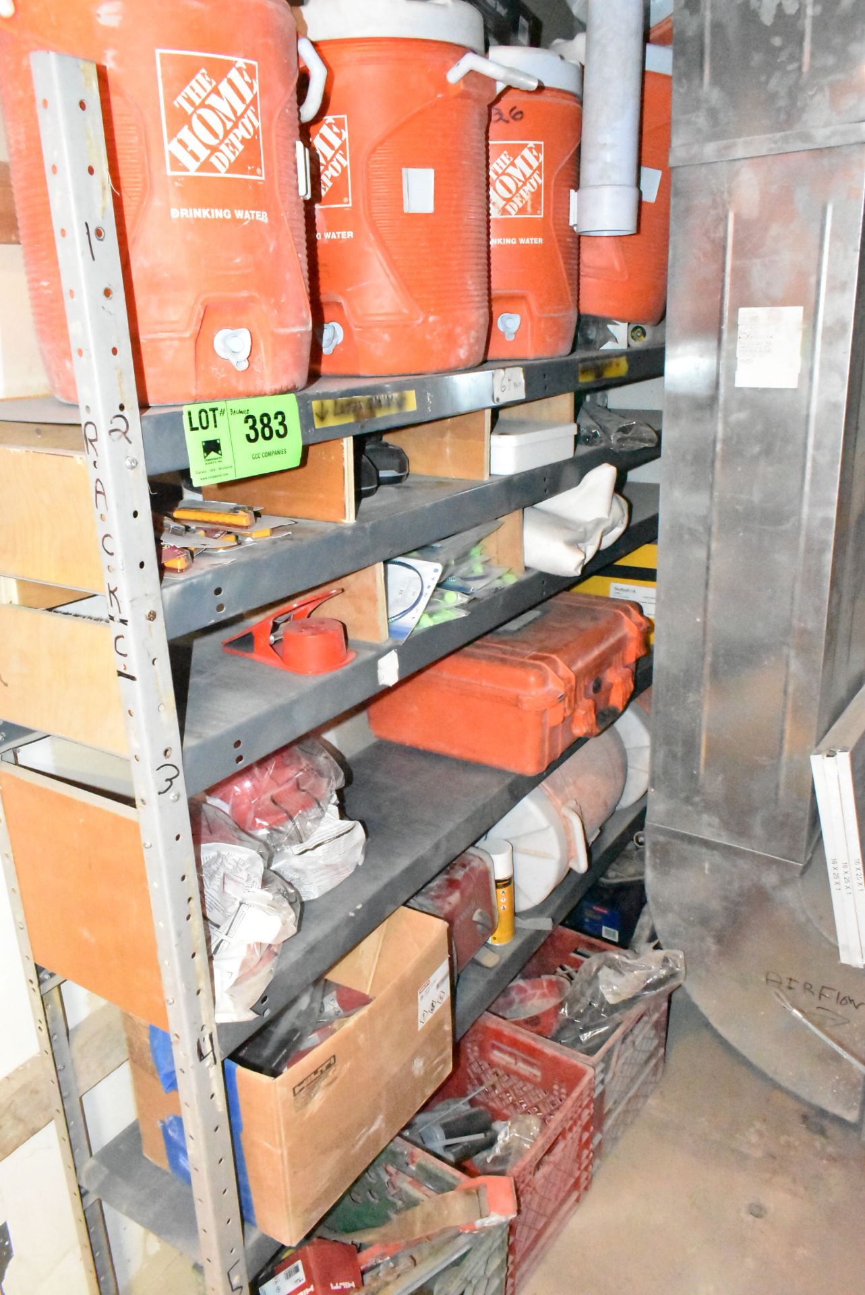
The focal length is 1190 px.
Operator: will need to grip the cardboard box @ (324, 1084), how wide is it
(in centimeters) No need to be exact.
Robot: I'd put it at 44 centimeters.
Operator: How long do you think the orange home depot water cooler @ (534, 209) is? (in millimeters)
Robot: My estimate is 444 millimeters.
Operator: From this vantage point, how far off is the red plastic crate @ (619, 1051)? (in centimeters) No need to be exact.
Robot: Close to 203 centimeters.
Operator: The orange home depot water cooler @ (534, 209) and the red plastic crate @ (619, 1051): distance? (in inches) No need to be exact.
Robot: roughly 54 inches
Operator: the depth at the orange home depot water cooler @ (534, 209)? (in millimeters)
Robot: Roughly 1727 millimeters from the viewpoint.
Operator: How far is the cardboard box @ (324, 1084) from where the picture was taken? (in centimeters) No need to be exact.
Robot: Looks like 152 centimeters.
